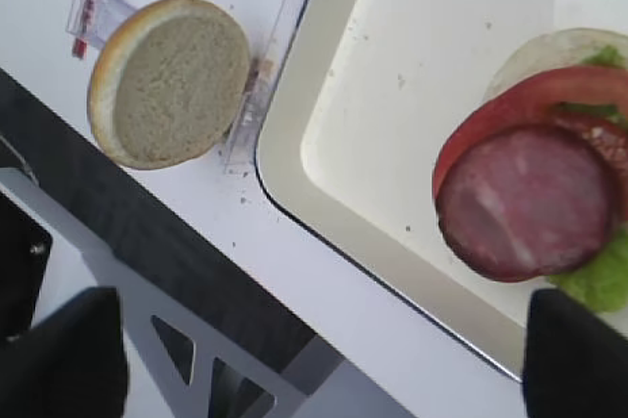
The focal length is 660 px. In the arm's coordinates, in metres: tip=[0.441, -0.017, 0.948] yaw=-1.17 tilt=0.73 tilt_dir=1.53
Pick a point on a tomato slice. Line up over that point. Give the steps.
Tomato slice: at (627, 130)
Spot straight below the gripper: (566, 232)
Gap right in the image ≈ 0.012 m
Gap up in the image ≈ 0.034 m
Image right, in the arm's axes = (cos(yaw), sin(yaw)) = (cos(-1.17), sin(-1.17)) = (0.390, -0.921)
Image up, in the arm's axes = (-sin(yaw), cos(yaw)) = (0.921, 0.390)
Move = gap right * image right + gap up * image up = 0.012 * (0.390, -0.921) + 0.034 * (0.921, 0.390) = (0.036, 0.002) m
New position = tip + move = (0.441, -0.017) + (0.036, 0.002) = (0.477, -0.015) m
Distance to move = sqrt(0.036^2 + 0.002^2) = 0.036 m
Already lined up (within 0.02 m)? 0.036 >= 0.02, so no
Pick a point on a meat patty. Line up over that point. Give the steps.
Meat patty: at (525, 202)
Spot straight below the gripper: (566, 232)
Gap right in the image ≈ -0.014 m
Gap up in the image ≈ 0.009 m
Image right, in the arm's axes = (cos(yaw), sin(yaw)) = (cos(-1.17), sin(-1.17)) = (0.390, -0.921)
Image up, in the arm's axes = (-sin(yaw), cos(yaw)) = (0.921, 0.390)
Move = gap right * image right + gap up * image up = -0.014 * (0.390, -0.921) + 0.009 * (0.921, 0.390) = (0.003, 0.016) m
New position = tip + move = (0.441, -0.017) + (0.003, 0.016) = (0.444, -0.001) m
Distance to move = sqrt(0.003^2 + 0.016^2) = 0.016 m
Already lined up (within 0.02 m)? 0.016 < 0.02, so yes
